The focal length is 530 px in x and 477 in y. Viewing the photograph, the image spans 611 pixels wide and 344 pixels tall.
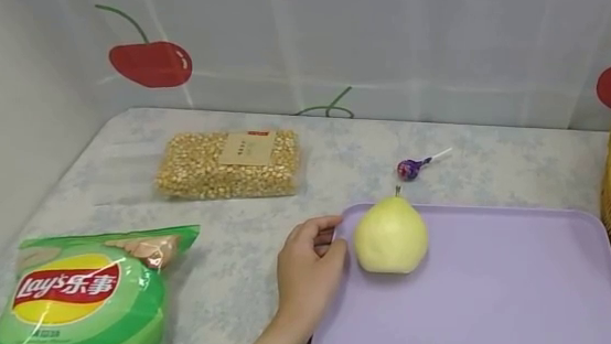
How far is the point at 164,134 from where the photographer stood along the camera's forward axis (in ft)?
2.50

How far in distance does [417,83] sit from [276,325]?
38.0 cm

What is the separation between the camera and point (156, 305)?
52.4cm

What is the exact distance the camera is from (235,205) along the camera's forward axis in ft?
2.16

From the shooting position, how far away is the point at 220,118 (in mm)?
776

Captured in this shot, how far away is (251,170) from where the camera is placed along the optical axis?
2.091ft

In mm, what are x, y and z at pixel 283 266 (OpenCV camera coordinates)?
(-18, 100, 535)

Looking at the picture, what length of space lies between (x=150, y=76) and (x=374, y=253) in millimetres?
425

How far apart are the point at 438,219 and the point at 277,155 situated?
20.9 cm

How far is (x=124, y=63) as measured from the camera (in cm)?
74.5

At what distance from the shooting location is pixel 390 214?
0.52 metres

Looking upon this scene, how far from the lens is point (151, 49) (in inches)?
28.38

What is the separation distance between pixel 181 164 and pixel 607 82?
0.53 m

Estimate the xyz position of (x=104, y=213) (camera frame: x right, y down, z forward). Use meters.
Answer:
(-0.219, 0.050, 0.673)

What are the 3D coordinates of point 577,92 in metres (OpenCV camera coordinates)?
(0.347, -0.113, 0.616)

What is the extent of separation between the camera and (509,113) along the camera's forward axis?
683 mm
